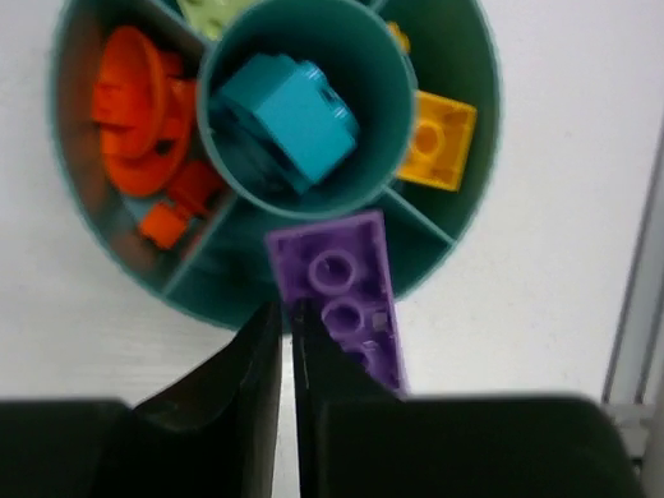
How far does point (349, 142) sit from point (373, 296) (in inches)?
1.97

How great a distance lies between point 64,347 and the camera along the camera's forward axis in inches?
9.67

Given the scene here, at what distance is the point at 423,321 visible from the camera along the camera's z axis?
11.63 inches

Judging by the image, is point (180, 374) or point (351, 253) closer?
point (351, 253)

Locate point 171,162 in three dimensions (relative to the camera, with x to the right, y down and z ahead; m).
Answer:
(-0.061, -0.033, 0.188)

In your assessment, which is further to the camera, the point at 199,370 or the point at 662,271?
the point at 662,271

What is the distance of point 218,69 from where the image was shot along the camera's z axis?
0.503ft

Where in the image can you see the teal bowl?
(125,253)

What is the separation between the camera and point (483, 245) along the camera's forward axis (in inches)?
11.71

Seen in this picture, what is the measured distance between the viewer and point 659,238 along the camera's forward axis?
13.87 inches

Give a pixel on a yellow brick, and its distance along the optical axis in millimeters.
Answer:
(438, 144), 191 millimeters

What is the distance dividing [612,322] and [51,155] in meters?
0.340

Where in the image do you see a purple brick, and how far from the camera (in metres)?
[335,296], 0.145 metres

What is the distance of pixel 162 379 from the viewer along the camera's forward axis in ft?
0.858

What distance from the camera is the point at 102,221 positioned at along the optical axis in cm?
16.4

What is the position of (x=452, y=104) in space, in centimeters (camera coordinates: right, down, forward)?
(4.4, -5.4, 18.8)

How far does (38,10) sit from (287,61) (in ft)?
0.479

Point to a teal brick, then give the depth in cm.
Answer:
[286, 127], 14.8 cm

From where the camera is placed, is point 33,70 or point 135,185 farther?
point 33,70

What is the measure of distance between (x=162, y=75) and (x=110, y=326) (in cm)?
13.7

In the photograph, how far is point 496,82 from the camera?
0.181m
